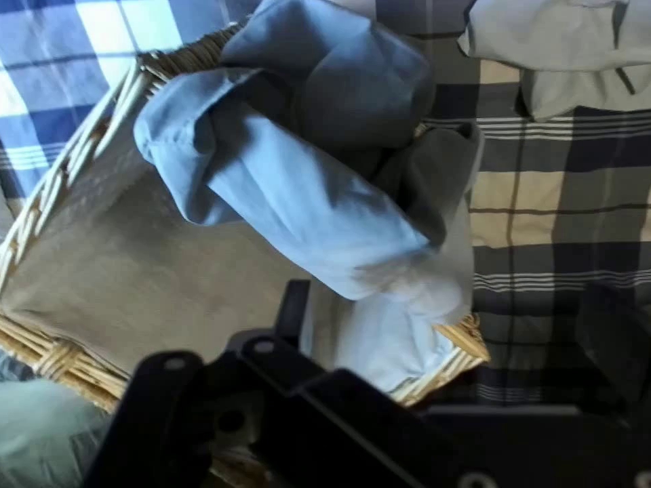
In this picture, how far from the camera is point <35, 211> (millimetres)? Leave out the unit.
458
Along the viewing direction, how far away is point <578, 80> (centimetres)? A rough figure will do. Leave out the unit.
71
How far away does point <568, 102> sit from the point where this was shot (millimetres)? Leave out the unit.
738
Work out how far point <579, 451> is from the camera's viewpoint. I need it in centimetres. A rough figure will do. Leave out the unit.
8
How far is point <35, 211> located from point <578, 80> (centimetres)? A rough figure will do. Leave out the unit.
71
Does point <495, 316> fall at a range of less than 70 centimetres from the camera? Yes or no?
No
